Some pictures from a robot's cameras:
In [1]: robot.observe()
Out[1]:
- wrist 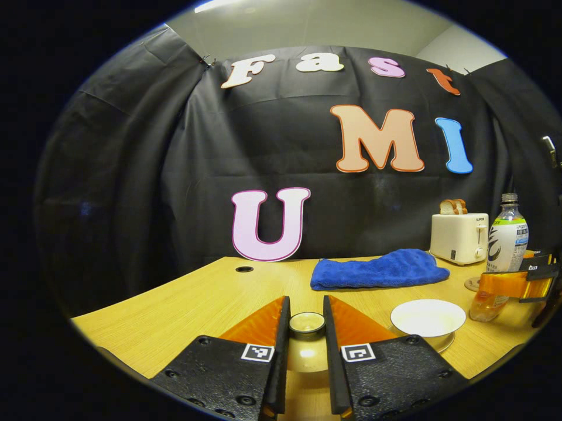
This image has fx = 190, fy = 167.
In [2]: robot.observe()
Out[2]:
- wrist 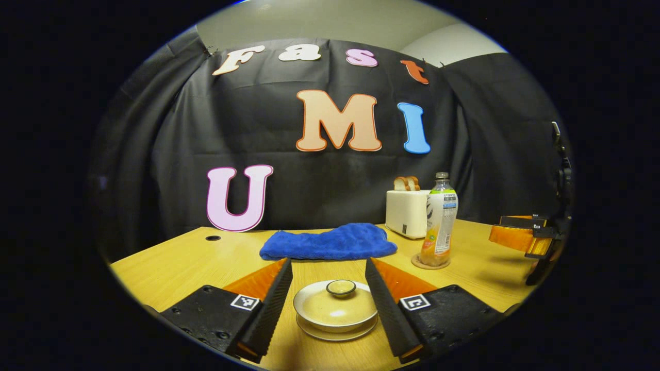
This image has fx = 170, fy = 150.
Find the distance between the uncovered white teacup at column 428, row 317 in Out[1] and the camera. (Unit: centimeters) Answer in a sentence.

The depth is 12.3 cm.

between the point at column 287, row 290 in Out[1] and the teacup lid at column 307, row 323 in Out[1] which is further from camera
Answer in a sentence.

That's the point at column 287, row 290 in Out[1].

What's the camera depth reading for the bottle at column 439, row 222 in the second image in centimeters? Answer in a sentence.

It's 26.1 cm away.

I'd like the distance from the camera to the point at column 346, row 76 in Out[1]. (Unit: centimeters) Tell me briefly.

Around 62.3 cm.

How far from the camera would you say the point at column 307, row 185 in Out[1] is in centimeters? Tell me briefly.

Around 70.7 cm.

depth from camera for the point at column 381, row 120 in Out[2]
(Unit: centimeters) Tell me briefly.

69.1 cm from the camera.

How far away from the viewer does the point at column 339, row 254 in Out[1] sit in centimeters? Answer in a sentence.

It's about 69.3 cm away.

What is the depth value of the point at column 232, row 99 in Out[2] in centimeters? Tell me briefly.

About 60.7 cm from the camera.

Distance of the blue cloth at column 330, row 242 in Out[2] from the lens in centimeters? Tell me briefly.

About 40.7 cm from the camera.

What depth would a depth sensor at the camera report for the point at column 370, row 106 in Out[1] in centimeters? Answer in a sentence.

It's about 60.2 cm away.

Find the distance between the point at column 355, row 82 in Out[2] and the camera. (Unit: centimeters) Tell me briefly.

Looks like 66.6 cm.

